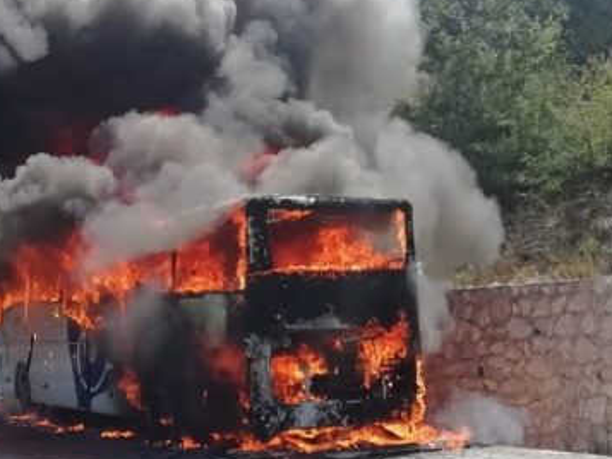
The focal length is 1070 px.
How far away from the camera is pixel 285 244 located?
10.7 meters

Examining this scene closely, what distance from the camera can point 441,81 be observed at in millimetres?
20097

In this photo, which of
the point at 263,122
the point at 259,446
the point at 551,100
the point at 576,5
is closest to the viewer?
the point at 259,446

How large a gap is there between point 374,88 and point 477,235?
5.74 metres

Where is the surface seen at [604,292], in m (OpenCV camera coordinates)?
(2.95, 0.62, 10.73)

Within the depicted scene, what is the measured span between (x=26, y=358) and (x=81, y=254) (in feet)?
10.1

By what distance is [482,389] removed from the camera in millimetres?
12248

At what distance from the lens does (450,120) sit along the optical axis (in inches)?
774

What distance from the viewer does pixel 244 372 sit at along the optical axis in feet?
33.4

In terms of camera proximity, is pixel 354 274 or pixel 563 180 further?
pixel 563 180

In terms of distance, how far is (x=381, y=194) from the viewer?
48.4 ft

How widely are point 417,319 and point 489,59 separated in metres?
9.84

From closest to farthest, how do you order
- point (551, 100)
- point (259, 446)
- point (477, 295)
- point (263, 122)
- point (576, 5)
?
point (259, 446), point (477, 295), point (263, 122), point (551, 100), point (576, 5)

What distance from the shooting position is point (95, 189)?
14.5 metres

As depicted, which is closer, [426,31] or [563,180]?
[563,180]

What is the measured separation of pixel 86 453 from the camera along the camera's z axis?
38.0 ft

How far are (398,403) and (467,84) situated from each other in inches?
400

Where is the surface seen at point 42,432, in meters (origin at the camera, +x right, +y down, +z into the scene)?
(-3.51, 2.70, 14.22)

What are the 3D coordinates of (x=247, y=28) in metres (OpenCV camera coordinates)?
(-1.08, -3.72, 19.57)

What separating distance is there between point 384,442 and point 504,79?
10.5 m

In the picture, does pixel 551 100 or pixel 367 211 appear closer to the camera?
pixel 367 211

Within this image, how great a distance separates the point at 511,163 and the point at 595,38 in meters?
9.16

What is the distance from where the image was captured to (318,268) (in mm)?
10733
